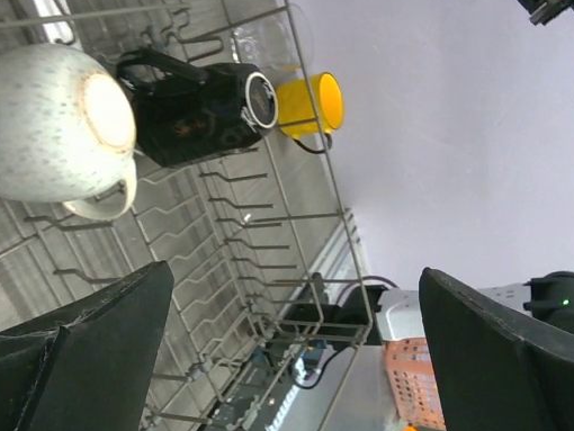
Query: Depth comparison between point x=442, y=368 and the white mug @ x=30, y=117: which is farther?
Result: The white mug @ x=30, y=117 lies farther out.
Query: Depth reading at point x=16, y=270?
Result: Somewhere near 34.2 cm.
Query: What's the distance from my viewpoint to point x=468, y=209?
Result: The camera is 83.0 cm from point x=468, y=209.
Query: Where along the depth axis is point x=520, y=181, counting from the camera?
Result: Around 76.3 cm.
